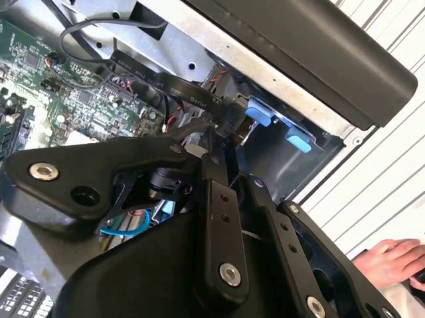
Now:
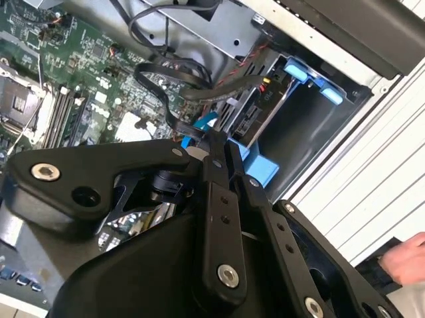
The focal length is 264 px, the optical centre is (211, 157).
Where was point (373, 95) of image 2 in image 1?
[345, 146]
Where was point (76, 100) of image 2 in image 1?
[7, 117]
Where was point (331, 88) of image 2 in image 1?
[298, 134]
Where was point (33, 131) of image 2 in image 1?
out of view
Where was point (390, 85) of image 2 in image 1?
[364, 137]
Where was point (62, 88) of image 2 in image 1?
out of view
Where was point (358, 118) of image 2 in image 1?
[327, 169]
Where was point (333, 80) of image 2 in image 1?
[301, 125]
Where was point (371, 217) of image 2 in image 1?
[338, 235]
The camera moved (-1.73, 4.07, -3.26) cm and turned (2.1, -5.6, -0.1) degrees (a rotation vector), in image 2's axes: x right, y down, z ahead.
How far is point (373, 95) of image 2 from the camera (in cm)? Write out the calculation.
Same point in image 1: (345, 146)
Lens distortion: small
Without the rotation = (345, 146) rotated by (-2.1, 5.6, 0.1) degrees = (379, 156)
Disparity in y = 156 − 95 = 61 px
Pixels from centre = 156 − 157 = -1 px
Depth = (focal length × move down − pixels from centre × move ahead) / disparity = (264 × 4.07 − (-1) × (-3.26)) / 61 = (1074.48 − 3.26) / 61 = 1071.22 / 61 = 17.6 cm
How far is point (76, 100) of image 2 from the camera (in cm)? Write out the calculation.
Same point in image 1: (7, 117)
Lens distortion: small
Without the rotation = (7, 117) rotated by (-2.1, 5.6, 0.1) degrees = (46, 129)
Disparity in x = 46 − 76 = -30 px
Pixels from centre = 46 − 211 = -165 px
Depth = (focal length × move right − pixels from centre × move ahead) / disparity = (264 × (-1.73) − (-165) × (-3.26)) / (-30) = (-456.72 − 537.9) / (-30) = -994.62 / (-30) = 33.2 cm
